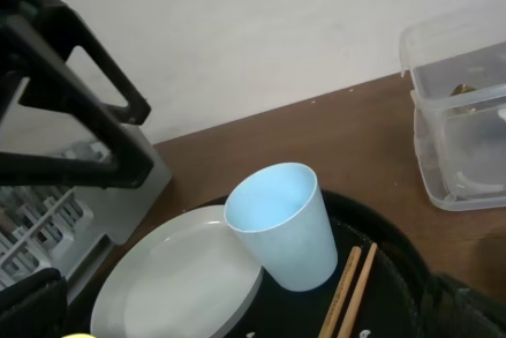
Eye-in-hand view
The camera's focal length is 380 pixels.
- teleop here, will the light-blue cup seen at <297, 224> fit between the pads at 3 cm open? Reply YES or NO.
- NO.
